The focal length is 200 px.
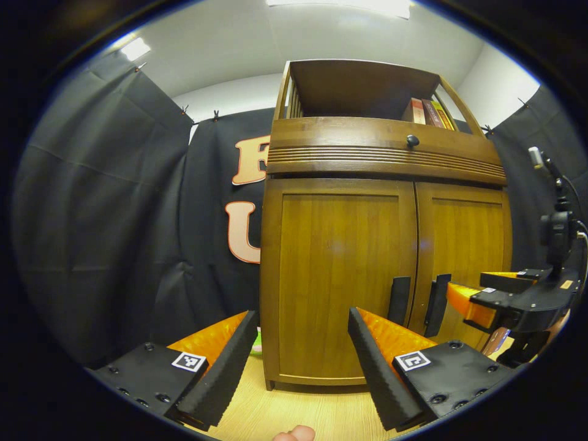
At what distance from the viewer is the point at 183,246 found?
2.989ft

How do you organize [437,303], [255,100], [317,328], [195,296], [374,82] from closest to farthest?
[437,303] < [317,328] < [374,82] < [195,296] < [255,100]

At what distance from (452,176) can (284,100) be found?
0.48 metres

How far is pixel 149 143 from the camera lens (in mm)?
678

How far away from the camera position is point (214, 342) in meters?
0.09

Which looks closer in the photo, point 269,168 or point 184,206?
point 269,168

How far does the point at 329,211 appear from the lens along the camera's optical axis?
0.35m

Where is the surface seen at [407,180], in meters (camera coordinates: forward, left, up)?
(0.328, -0.218, 0.088)

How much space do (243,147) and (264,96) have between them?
54.2 centimetres

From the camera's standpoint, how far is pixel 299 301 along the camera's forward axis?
34.1 cm

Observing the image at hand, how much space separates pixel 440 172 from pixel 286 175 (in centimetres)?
31.5

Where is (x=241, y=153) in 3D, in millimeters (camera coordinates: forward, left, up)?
(1016, 296, 427)

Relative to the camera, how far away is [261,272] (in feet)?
1.17

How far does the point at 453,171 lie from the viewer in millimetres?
292

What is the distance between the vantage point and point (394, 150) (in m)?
0.33

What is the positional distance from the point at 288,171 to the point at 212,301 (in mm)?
948

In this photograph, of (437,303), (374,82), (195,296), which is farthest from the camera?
(195,296)

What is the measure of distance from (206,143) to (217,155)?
142 mm

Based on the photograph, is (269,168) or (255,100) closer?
(269,168)

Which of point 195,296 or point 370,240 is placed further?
point 195,296

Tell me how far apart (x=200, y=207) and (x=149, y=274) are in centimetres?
48.5

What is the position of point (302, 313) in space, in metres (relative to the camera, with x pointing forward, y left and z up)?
(0.337, -0.015, -0.202)

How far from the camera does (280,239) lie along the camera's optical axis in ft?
1.19
